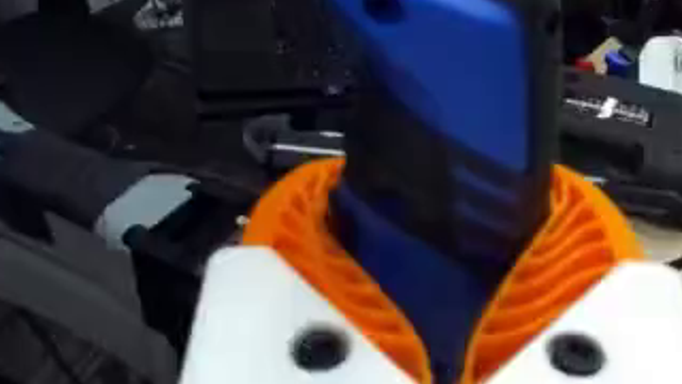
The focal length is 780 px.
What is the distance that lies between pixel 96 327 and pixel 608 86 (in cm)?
60.3

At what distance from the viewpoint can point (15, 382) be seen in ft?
5.177

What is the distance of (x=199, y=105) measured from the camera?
901 millimetres

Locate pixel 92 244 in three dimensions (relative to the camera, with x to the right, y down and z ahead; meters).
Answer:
(-0.130, 0.027, 0.432)

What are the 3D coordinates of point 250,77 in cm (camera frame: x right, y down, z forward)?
(-10.6, -13.6, 93.6)

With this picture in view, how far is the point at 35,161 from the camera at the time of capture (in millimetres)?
457

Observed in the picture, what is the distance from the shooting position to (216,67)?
950mm

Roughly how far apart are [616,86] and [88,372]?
119.9cm

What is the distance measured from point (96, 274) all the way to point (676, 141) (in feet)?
1.876

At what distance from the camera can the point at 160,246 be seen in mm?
403

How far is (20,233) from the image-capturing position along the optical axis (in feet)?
1.549

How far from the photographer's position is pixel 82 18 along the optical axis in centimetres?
192.2

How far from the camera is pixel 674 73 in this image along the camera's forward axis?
3.371ft

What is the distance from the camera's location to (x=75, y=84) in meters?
1.695

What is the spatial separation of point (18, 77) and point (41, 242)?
4.477ft

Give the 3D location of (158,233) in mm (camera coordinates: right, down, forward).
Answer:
(-92, 21, 414)

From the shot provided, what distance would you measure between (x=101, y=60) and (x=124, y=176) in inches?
55.56
